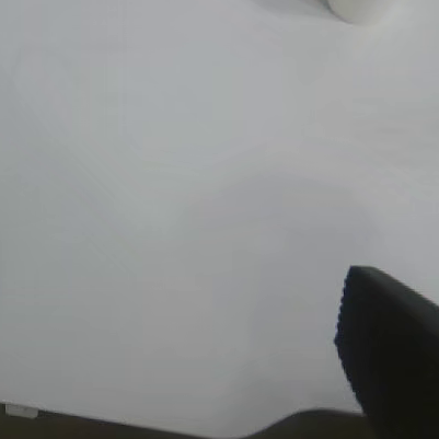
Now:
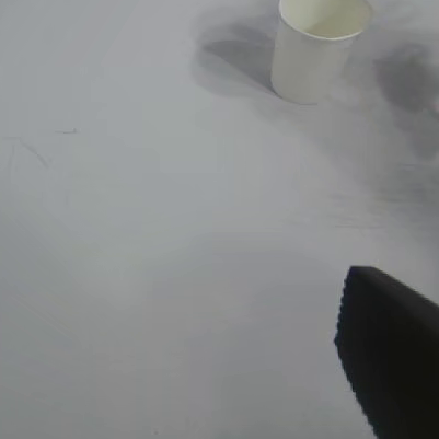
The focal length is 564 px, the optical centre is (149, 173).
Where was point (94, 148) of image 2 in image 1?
[132, 65]
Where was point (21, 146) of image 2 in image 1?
[56, 59]
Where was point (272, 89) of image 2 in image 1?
[328, 6]
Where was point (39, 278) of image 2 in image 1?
[73, 199]
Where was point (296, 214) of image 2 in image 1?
[342, 145]
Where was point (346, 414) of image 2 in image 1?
hidden
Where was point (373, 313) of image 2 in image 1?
on the gripper
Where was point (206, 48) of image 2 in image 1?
out of view
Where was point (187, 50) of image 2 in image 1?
out of view
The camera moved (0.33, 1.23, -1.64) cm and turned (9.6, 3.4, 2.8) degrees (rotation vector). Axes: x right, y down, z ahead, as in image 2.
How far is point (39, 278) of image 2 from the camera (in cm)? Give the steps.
In image 1: (73, 199)
Lens distortion: small
Without the rotation = (73, 199) rotated by (-9.6, -3.4, -2.8) degrees = (40, 301)
Shift in y = 301 - 278 = 23 px
Pixels from centre = 301 - 173 = 128 px
Depth = (focal length * move down - pixels from centre * move ahead) / shift = (564 * 1.23 - 128 * (-1.64)) / 23 = (693.72 - (-209.92)) / 23 = 903.64 / 23 = 39.3 cm
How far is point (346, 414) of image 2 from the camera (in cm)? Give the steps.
In image 1: hidden, so can't triangulate
Depth by eye ~ 34.5 cm
